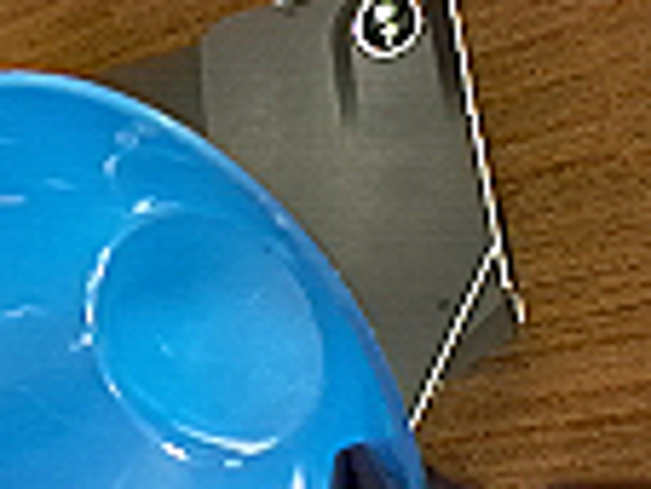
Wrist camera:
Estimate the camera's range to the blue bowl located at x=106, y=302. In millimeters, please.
Maybe 188mm.
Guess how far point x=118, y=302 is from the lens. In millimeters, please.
Somewhere near 187mm.
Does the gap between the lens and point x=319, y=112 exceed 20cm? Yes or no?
Yes.
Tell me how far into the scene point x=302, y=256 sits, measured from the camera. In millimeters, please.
111mm, roughly.
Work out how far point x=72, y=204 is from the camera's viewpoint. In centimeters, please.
17.2cm, roughly.
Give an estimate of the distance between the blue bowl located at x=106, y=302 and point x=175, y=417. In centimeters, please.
Somewhere around 4.9cm.
